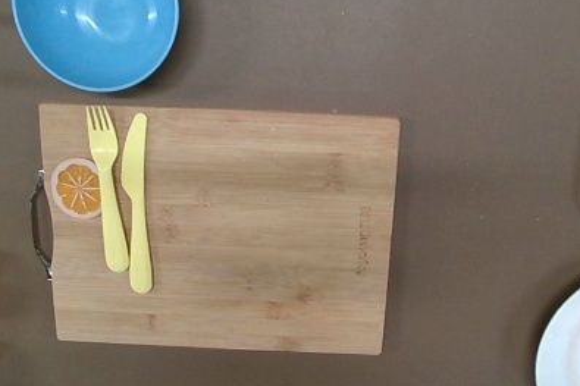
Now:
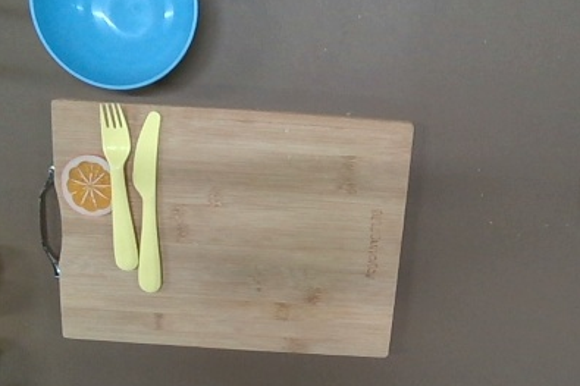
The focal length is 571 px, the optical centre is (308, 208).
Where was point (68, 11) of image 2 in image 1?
[52, 15]
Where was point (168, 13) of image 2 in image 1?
[151, 15]
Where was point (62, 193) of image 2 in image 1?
[52, 196]
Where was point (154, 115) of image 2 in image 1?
[141, 116]
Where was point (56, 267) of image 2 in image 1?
[48, 270]
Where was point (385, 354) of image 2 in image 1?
[378, 351]
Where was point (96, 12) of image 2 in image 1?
[80, 16]
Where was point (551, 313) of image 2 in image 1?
[545, 307]
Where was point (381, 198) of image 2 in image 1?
[369, 195]
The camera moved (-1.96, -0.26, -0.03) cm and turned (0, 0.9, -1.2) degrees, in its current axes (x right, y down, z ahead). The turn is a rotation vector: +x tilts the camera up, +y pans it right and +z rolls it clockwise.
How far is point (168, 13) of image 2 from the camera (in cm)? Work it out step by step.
In image 1: (151, 15)
Lens distortion: small
Corrected for the turn = (151, 15) rotated by (0, -0.9, 1.2) degrees = (145, 11)
Shift in x = 145 - 168 = -23 px
Pixels from centre = 145 - 308 = -163 px
Depth = (focal length * move right - pixels from centre * move ahead) / shift = (571 * (-1.96) - (-163) * (-0.03)) / (-23) = (-1119.16 - 4.89) / (-23) = -1124.05 / (-23) = 48.9 cm
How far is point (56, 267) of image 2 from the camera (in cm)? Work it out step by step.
In image 1: (48, 270)
Lens distortion: small
Corrected for the turn = (48, 270) rotated by (0, -0.9, 1.2) degrees = (36, 265)
Shift in x = 36 - 56 = -20 px
Pixels from centre = 36 - 308 = -272 px
Depth = (focal length * move right - pixels from centre * move ahead) / shift = (571 * (-1.96) - (-272) * (-0.03)) / (-20) = (-1119.16 - 8.16) / (-20) = -1127.32 / (-20) = 56.4 cm
